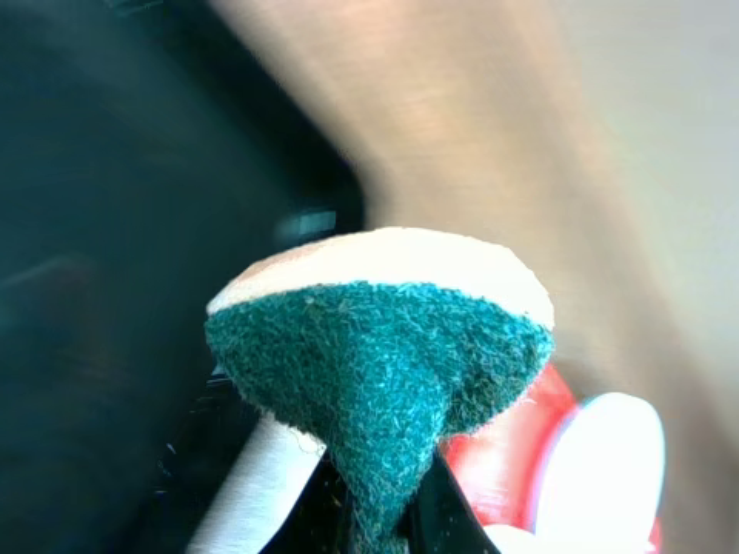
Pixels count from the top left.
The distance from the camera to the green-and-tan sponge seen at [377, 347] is 2.9 in.
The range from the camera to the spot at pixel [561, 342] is 16.4 in.
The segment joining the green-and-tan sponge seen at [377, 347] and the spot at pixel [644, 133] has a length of 18.4 in.
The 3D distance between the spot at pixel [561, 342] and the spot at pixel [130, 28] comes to 14.6 in.
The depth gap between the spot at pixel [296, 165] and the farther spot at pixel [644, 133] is 8.3 in.
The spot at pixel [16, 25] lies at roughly 6.6 in from the camera.
